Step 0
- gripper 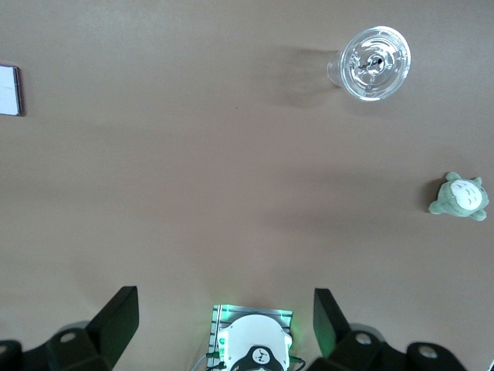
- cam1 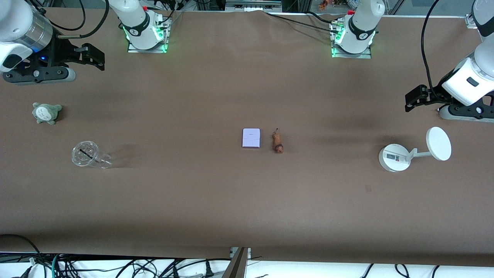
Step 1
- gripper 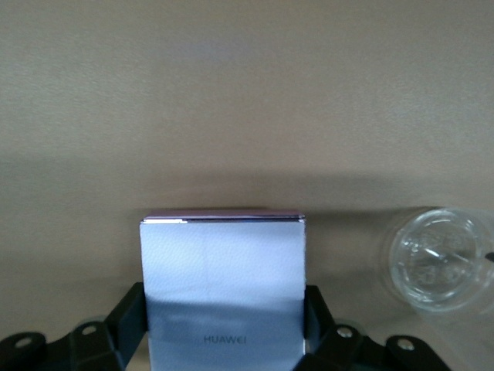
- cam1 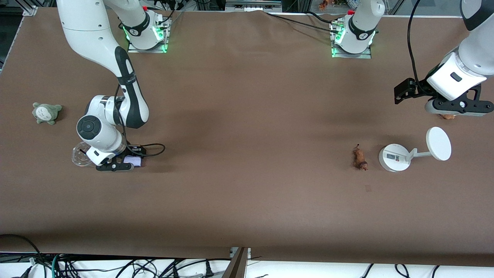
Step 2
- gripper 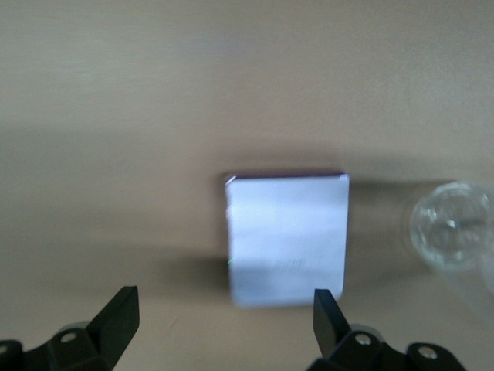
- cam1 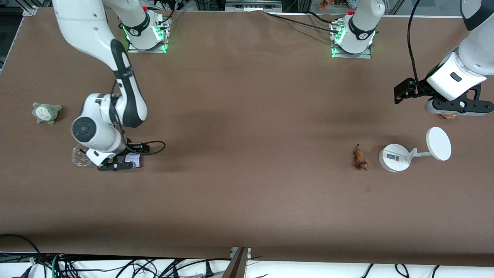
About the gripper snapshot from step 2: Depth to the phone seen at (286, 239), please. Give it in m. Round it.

0.19 m

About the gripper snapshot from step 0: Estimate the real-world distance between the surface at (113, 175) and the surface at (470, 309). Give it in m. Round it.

0.90 m

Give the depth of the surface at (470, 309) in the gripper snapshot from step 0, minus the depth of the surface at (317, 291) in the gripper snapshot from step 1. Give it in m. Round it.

0.60 m

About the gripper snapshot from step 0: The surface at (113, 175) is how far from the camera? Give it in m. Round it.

0.61 m

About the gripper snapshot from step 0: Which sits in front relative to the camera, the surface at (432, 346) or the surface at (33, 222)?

The surface at (432, 346)

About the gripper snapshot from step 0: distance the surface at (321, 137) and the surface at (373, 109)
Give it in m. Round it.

0.11 m

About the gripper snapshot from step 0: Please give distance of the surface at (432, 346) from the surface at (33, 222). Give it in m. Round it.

0.75 m

